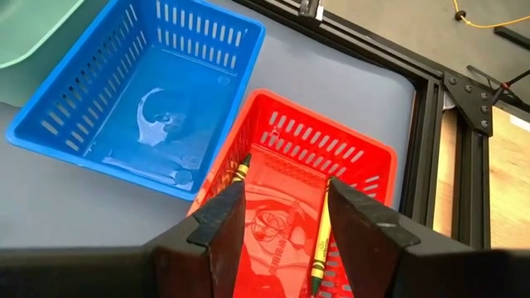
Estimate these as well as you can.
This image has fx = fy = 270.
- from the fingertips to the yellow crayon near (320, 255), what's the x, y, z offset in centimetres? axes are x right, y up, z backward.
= (3.1, -6.1, -9.0)
